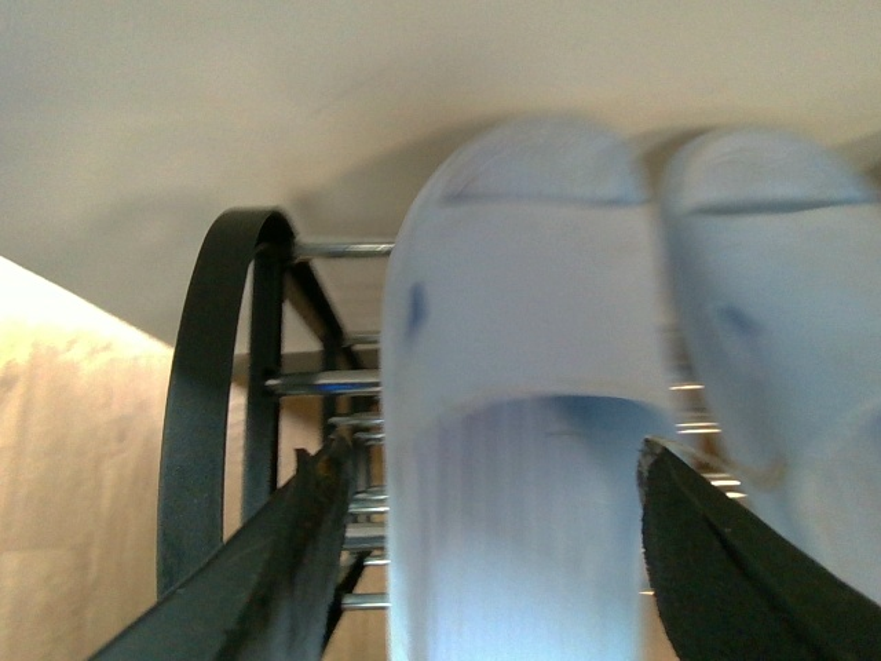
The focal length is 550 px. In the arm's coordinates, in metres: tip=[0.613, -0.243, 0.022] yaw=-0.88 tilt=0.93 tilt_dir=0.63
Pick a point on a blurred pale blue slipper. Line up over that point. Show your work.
Blurred pale blue slipper: at (515, 413)
Going straight down, the gripper lands at: (438, 506)
Error right in the picture ≈ 0.026 m
Error up in the picture ≈ 0.032 m
Picture right, in the arm's axes = (cos(yaw), sin(yaw)) = (cos(-0.88), sin(-0.88)) = (0.637, -0.771)
Picture up, in the arm's axes = (-sin(yaw), cos(yaw)) = (0.771, 0.637)
Move = error right * picture right + error up * picture up = 0.026 * (0.637, -0.771) + 0.032 * (0.771, 0.637) = (0.041, 0.000) m
Goal = tip + move = (0.613, -0.243) + (0.041, 0.000) = (0.654, -0.243) m
Length of the move = sqrt(0.041^2 + 0.000^2) = 0.041 m
Already lined up (within 0.02 m)? 0.041 >= 0.02, so no
